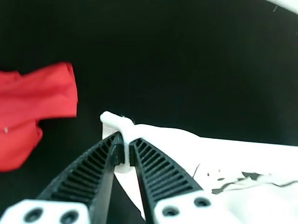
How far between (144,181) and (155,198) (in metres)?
0.011

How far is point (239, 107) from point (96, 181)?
0.284 meters

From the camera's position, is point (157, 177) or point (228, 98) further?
point (228, 98)

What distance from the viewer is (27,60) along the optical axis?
0.280 metres

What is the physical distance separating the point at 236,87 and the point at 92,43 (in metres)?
0.225

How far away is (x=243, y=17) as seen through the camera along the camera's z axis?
342 millimetres

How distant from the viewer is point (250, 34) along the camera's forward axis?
1.107ft

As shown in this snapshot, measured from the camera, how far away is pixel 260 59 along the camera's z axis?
0.326 m

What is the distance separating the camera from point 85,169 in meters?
0.096

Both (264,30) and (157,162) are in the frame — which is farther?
(264,30)

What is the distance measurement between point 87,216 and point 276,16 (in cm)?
38.7

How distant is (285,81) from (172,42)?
17.2cm

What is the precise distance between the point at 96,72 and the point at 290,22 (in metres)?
0.302

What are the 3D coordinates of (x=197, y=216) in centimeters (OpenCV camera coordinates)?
(1.6, 3.5, 7.1)

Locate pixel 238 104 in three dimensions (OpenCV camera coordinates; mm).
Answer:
(138, -13, 323)

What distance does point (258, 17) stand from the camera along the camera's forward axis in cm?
33.8

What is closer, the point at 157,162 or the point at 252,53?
the point at 157,162

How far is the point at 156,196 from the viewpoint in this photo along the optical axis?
0.273 ft

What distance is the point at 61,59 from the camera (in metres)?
0.289

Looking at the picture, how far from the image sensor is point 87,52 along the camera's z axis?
0.957 feet

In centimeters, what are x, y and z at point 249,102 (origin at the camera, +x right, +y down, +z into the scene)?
(15.2, -1.5, 31.8)
